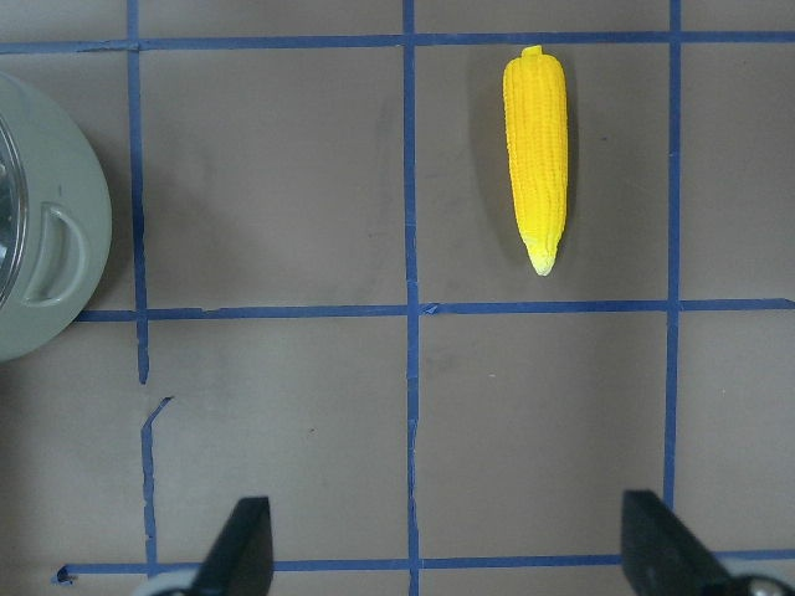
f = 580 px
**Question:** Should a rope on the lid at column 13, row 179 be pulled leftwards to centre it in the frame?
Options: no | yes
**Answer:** no

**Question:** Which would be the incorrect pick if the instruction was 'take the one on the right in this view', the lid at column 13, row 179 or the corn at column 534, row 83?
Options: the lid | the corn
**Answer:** the lid

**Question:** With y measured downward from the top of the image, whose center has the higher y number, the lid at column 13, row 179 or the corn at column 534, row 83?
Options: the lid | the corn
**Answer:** the lid

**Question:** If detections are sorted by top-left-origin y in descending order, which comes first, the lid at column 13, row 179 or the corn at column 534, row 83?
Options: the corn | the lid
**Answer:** the lid

